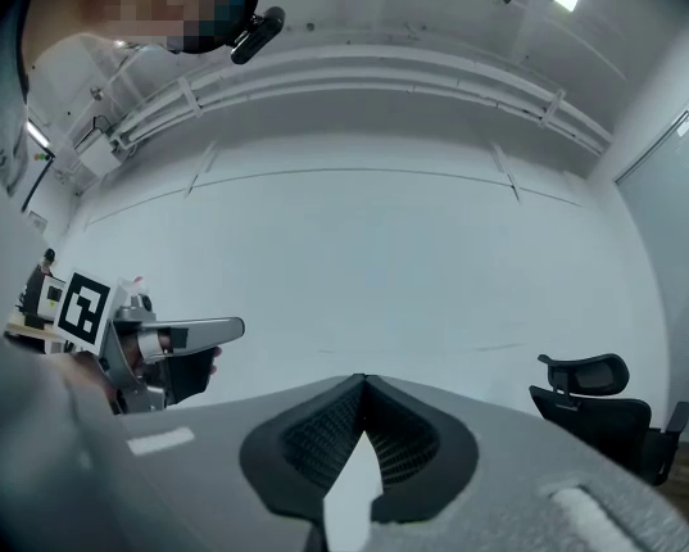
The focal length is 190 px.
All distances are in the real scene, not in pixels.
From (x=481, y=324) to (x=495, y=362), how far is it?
0.197m

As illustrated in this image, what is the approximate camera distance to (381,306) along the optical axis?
854mm

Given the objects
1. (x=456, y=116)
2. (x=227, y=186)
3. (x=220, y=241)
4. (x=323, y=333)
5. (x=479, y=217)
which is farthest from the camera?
(x=456, y=116)

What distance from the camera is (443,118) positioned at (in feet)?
4.436

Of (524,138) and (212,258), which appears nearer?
(212,258)

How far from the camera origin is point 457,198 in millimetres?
1012

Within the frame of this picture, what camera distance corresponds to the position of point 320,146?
1.294 meters

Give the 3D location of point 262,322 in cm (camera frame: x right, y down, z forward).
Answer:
(-39.2, 21.8, 88.3)

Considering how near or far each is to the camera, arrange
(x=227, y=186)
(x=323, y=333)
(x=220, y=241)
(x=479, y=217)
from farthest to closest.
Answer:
(x=227, y=186), (x=220, y=241), (x=479, y=217), (x=323, y=333)

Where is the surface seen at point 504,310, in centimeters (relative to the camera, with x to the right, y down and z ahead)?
(79.2, 16.5, 77.0)

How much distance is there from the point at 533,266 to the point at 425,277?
69.6 centimetres

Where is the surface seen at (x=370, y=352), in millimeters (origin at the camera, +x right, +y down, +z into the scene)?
(106, 327, 790)

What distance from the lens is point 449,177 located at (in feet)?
3.509

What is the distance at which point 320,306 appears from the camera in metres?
0.882

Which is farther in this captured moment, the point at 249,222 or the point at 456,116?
the point at 456,116

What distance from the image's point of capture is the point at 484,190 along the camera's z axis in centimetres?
101.9

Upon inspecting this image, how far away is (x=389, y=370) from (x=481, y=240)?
838 mm

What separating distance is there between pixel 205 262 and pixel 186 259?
0.580 ft

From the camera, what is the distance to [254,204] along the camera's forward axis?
44.32 inches

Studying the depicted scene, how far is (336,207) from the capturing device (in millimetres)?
1054

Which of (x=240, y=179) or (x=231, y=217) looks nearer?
(x=231, y=217)

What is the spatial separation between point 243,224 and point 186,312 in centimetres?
59.7

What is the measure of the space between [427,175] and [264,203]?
1020 millimetres
